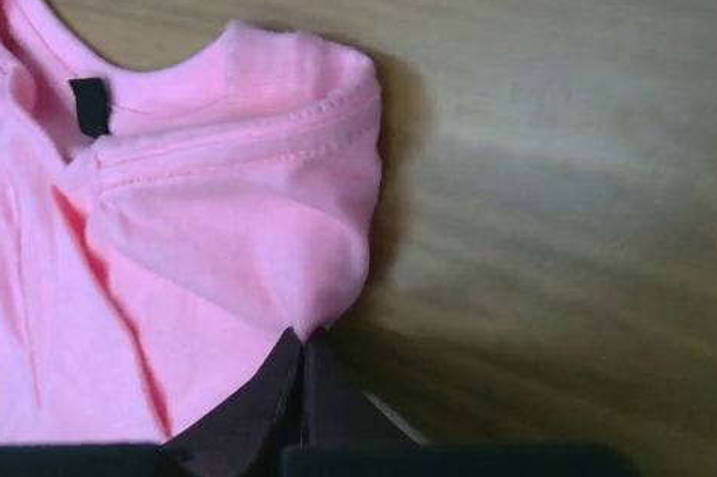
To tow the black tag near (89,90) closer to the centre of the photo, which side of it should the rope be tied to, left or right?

right

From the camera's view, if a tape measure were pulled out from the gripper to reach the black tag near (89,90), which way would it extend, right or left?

left

